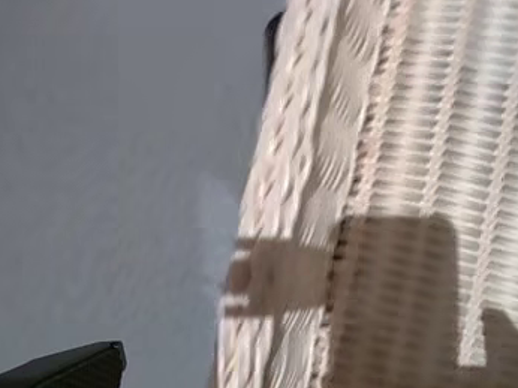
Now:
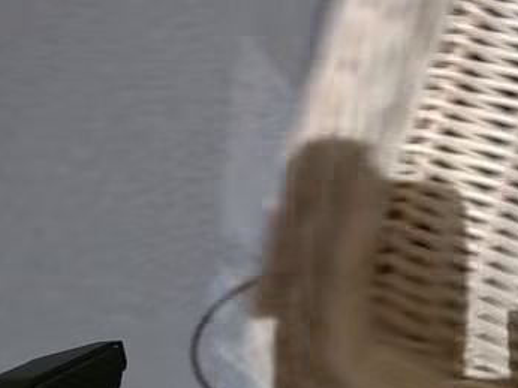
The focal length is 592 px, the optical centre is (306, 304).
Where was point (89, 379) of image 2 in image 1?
on the gripper
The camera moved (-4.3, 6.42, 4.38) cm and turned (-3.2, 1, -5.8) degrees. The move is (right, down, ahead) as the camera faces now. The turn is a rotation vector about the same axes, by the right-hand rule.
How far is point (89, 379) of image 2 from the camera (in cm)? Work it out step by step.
Same point in image 1: it moves with the camera, so can't triangulate
Depth by eye ~ 9.3 cm
